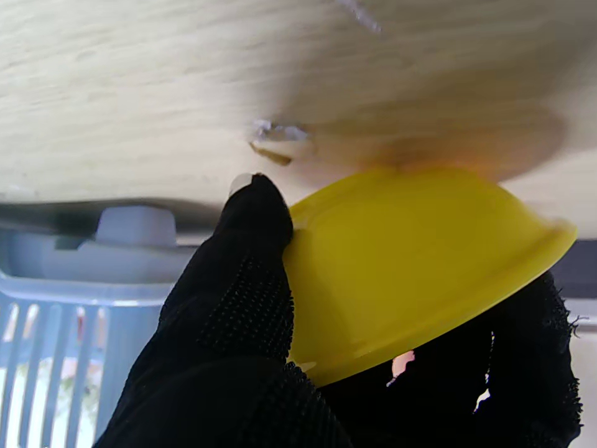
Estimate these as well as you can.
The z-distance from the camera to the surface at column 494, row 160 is 0.139 m.
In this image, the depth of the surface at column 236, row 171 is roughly 0.167 m.
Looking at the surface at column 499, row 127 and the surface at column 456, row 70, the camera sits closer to the surface at column 456, row 70.
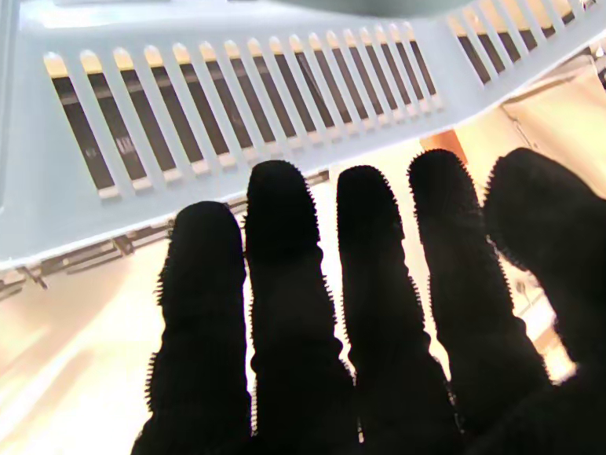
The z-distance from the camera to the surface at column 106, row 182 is 0.322 m.
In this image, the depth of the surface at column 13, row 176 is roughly 0.290 m.
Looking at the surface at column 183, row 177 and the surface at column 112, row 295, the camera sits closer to the surface at column 183, row 177.
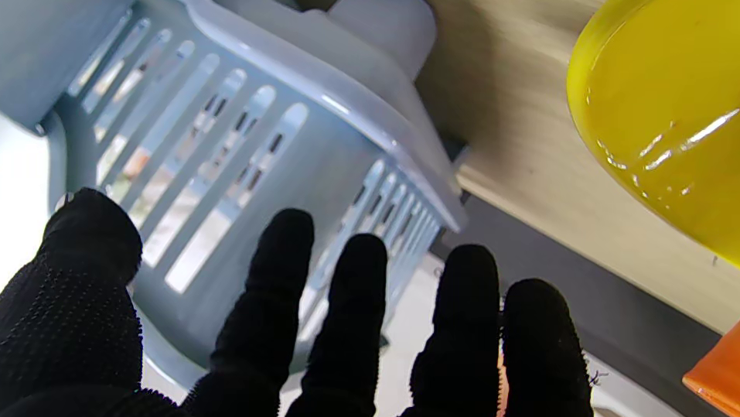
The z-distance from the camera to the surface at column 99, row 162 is 0.208 m.
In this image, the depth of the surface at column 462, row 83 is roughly 0.263 m.
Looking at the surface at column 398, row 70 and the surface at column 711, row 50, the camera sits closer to the surface at column 711, row 50.
